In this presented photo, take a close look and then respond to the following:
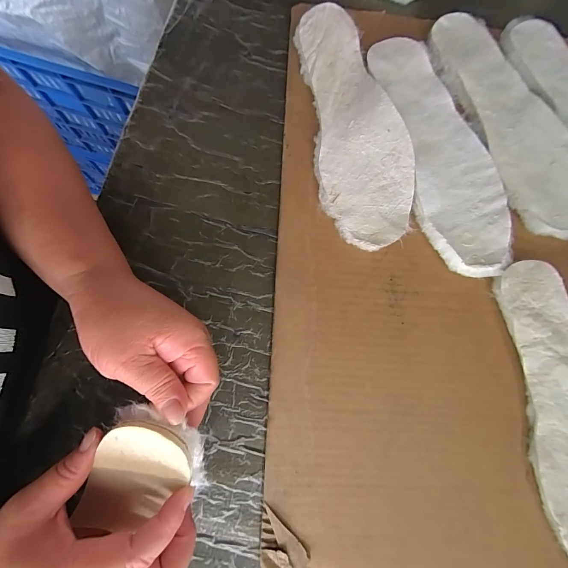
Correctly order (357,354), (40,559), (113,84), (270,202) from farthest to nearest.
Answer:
(113,84) > (270,202) > (357,354) > (40,559)

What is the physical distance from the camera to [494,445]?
0.282 meters

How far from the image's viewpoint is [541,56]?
35.8cm

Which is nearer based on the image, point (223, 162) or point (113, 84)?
point (223, 162)

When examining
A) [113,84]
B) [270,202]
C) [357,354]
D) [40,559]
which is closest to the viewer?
[40,559]

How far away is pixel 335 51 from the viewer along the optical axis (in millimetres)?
333

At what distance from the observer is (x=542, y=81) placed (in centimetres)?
35.3

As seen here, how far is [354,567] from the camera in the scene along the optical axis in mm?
256

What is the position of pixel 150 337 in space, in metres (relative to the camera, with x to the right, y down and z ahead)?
(-0.085, 0.034, 0.192)

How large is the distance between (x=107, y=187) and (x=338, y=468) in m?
0.349

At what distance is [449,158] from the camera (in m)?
0.320

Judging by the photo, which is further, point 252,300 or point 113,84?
point 113,84

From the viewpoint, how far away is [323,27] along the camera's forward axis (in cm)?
33.7

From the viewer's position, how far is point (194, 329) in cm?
20.8

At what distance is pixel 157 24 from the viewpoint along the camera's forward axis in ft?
1.607

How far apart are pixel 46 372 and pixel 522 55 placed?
612 mm

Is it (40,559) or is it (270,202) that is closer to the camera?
(40,559)

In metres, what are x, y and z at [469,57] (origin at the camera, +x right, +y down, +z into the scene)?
(0.213, -0.260, 0.347)

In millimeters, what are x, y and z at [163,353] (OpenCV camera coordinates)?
(-80, 46, 201)

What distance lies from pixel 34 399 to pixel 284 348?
22.1 cm

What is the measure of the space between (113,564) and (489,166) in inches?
17.48

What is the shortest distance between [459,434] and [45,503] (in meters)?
0.324

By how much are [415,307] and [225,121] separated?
28.5 centimetres
